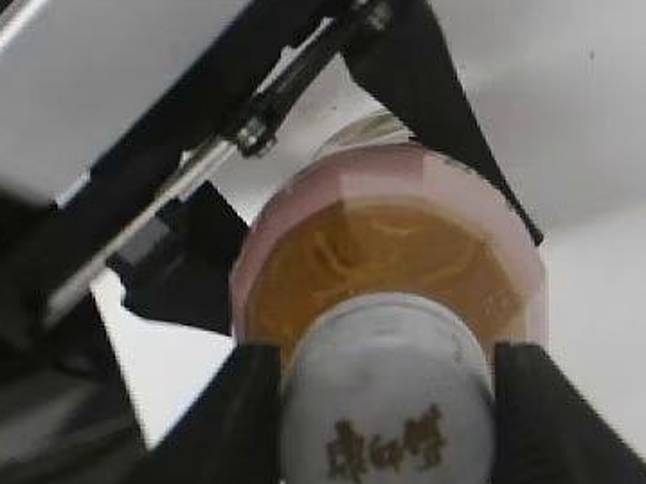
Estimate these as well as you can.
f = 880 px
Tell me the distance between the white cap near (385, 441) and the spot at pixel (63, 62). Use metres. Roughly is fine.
0.06m.
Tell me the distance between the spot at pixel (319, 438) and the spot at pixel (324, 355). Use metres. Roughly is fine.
0.01m.
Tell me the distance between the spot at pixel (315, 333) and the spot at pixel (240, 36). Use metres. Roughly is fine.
0.08m.
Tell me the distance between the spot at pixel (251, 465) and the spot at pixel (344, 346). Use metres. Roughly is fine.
0.02m.
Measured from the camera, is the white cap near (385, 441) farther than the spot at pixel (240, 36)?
No.
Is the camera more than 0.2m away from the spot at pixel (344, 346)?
No.
